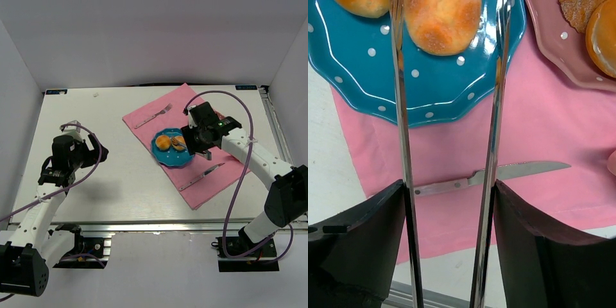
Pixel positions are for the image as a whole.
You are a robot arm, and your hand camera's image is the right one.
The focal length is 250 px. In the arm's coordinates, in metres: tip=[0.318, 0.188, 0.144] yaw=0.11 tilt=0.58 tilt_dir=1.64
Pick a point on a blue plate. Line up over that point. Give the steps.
Blue plate: pixel (376, 83)
Spot straight below the gripper: (451, 137)
Error right in the picture ≈ -0.073 m
Error up in the picture ≈ 0.055 m
Picture right, in the arm's axes = (cos(yaw), sin(yaw)) = (cos(0.11), sin(0.11)) = (0.994, 0.110)
Picture up, in the arm's axes = (-sin(yaw), cos(yaw)) = (-0.110, 0.994)
Move = error right · picture right + error up · picture up = -0.073 · (0.994, 0.110) + 0.055 · (-0.110, 0.994) = (-0.079, 0.047) m
New position = tip + move = (0.318, 0.188) + (-0.079, 0.047) = (0.239, 0.235) m
Distance to move = √((-0.079)² + 0.047²) = 0.092 m
Already lined up (within 0.02 m)? 0.092 ≥ 0.02, so no
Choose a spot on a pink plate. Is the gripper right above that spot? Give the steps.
Pink plate: pixel (556, 61)
Spot straight below the gripper: (451, 137)
Error right in the picture ≈ 0.096 m
Error up in the picture ≈ 0.078 m
Picture right, in the arm's axes = (cos(yaw), sin(yaw)) = (cos(0.11), sin(0.11)) = (0.994, 0.110)
Picture up, in the arm's axes = (-sin(yaw), cos(yaw)) = (-0.110, 0.994)
Move = error right · picture right + error up · picture up = 0.096 · (0.994, 0.110) + 0.078 · (-0.110, 0.994) = (0.087, 0.088) m
New position = tip + move = (0.318, 0.188) + (0.087, 0.088) = (0.405, 0.276) m
Distance to move = √(0.087² + 0.088²) = 0.124 m
Lined up (within 0.02 m)? 0.124 ≥ 0.02, so no
